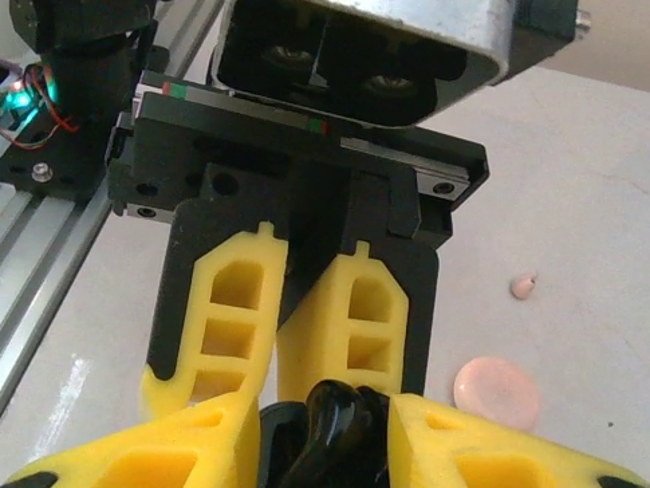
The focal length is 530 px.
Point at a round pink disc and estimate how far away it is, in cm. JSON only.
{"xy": [495, 390], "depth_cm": 30.3}
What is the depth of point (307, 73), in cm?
9.1
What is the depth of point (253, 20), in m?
0.075
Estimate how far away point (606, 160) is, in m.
0.509
